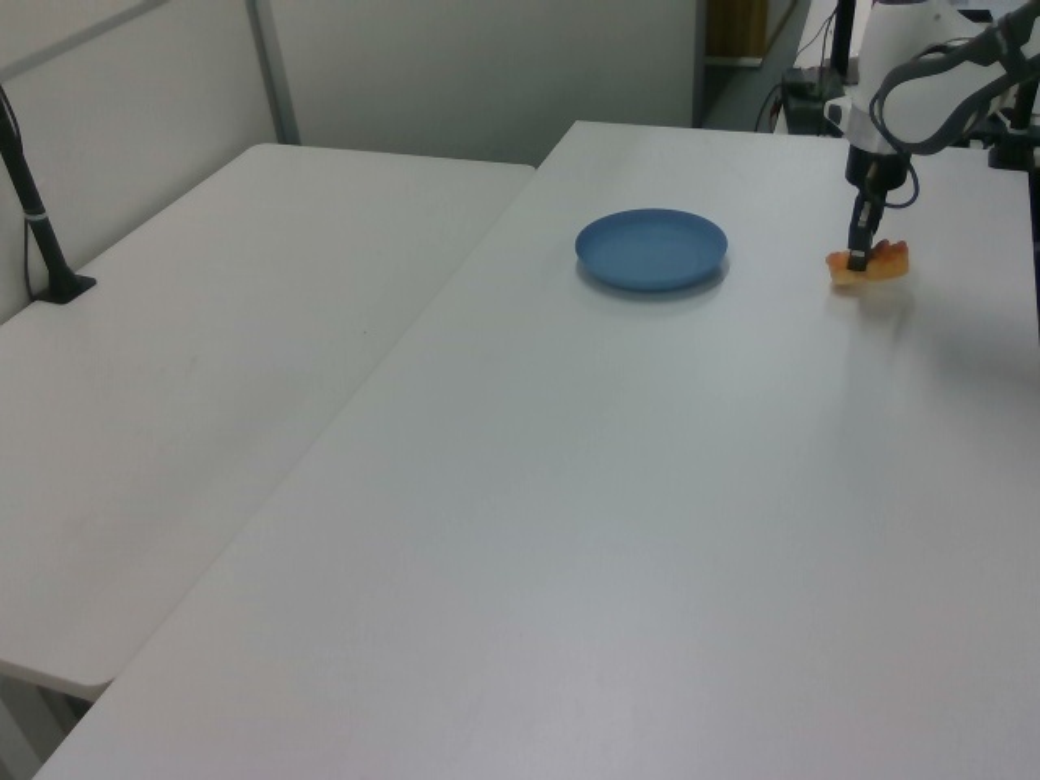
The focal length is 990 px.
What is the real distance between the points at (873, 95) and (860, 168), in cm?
9.7
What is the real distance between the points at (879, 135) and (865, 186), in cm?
7.3
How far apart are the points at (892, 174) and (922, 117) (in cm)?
18.7
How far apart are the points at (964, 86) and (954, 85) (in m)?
0.010
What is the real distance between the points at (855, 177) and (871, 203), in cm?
3.9
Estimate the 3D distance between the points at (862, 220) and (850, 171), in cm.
6.3
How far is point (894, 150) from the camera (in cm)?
119.7
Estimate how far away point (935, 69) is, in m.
1.026
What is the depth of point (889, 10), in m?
1.110
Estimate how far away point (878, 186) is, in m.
1.236
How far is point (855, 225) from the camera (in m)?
1.251
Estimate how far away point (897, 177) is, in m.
1.232
